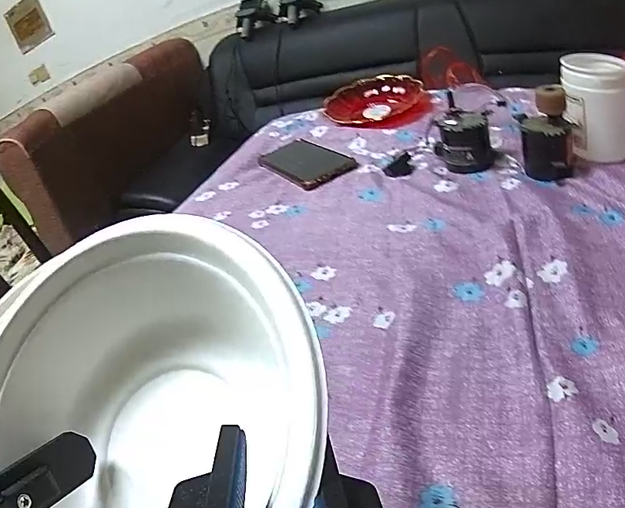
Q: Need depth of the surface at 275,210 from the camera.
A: 21.6 in
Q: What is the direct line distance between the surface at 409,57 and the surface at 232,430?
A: 60.6 in
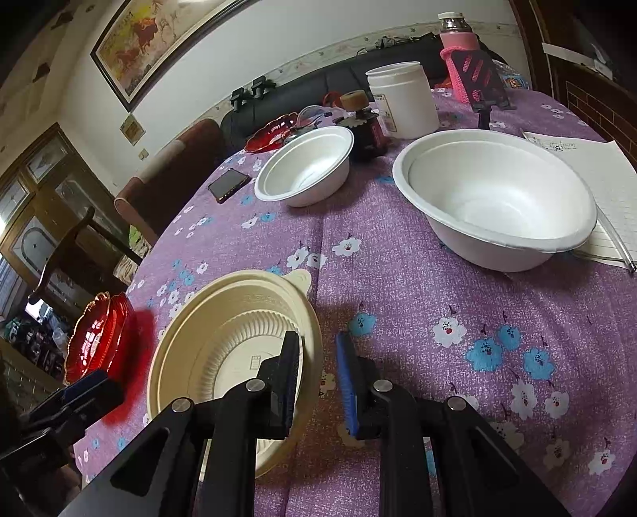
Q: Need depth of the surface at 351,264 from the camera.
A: 7.7 in
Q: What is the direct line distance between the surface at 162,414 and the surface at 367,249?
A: 7.0 in
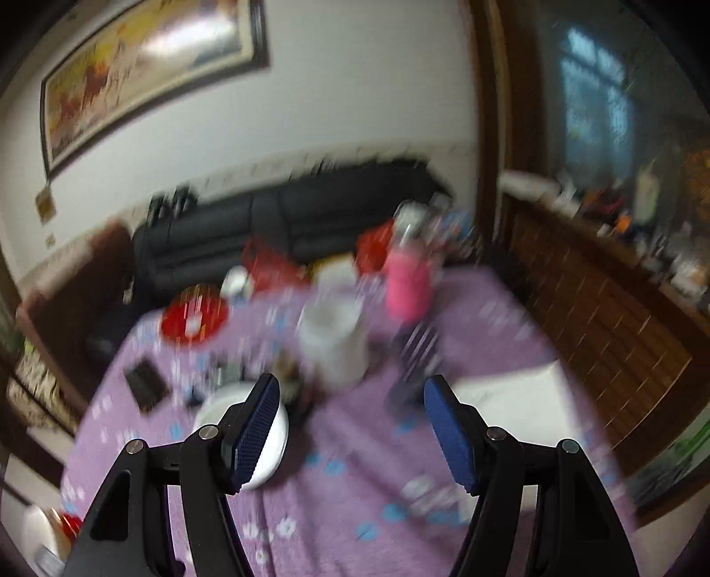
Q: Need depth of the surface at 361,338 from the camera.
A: 14.4 in
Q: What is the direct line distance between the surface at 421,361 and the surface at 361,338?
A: 3.6 in
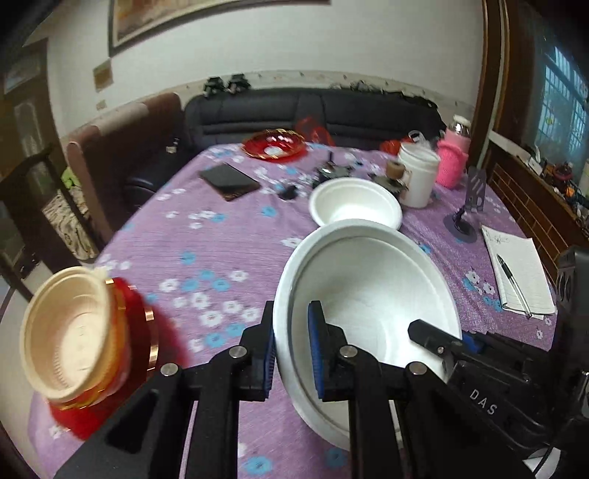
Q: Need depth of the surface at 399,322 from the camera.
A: 6.7 in
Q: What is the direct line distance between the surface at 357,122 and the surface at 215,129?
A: 35.8 in
